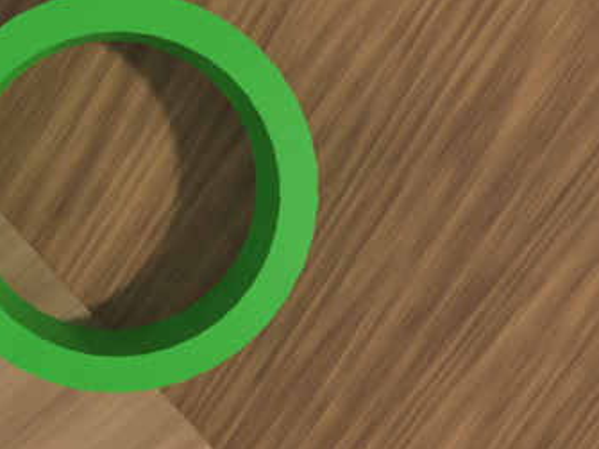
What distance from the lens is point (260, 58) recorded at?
18.3 centimetres

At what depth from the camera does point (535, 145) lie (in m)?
0.236

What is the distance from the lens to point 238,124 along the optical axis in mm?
211

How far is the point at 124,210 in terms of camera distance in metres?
0.205

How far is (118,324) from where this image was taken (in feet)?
0.687

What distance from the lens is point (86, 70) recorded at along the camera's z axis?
0.198 metres

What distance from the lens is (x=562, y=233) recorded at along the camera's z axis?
242 mm
